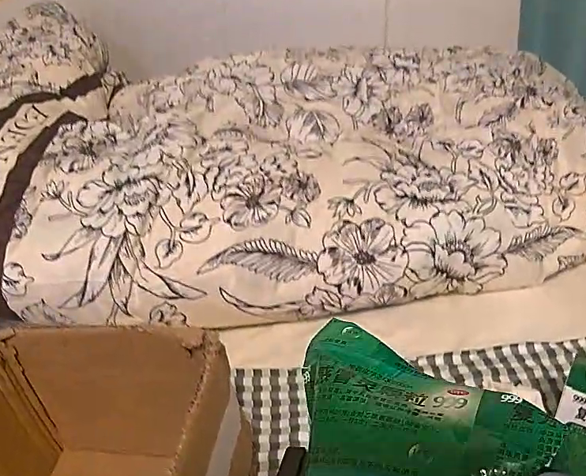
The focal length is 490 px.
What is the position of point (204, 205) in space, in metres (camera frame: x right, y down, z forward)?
(-0.103, -0.040, 0.568)

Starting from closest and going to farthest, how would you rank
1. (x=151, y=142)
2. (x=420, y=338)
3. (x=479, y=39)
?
1. (x=420, y=338)
2. (x=151, y=142)
3. (x=479, y=39)

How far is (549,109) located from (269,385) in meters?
0.586

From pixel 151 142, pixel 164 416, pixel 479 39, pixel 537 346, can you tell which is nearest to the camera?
pixel 164 416

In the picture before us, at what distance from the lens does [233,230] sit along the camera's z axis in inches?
21.80

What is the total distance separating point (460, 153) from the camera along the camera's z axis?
0.629 m

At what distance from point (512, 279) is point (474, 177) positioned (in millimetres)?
142

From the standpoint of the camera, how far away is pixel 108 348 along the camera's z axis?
357 mm

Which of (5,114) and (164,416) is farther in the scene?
(5,114)

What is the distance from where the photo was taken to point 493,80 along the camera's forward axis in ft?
2.391

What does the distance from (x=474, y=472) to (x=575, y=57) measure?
4.562 ft

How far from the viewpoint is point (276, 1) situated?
112.8 centimetres

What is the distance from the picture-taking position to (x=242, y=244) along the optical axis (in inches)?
21.67

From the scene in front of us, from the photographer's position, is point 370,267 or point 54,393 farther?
point 370,267

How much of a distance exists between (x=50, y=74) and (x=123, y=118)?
170 millimetres

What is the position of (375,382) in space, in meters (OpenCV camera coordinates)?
(0.017, 0.031, 0.100)

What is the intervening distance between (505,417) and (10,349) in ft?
1.359

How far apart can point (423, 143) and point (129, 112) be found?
522 mm

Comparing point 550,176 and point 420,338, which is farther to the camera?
point 550,176

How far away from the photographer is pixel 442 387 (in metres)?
0.096

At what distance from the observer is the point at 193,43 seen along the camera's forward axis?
1191 millimetres

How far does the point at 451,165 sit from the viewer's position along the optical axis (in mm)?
619

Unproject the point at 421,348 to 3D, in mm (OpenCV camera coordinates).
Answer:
(140, 120, 511)
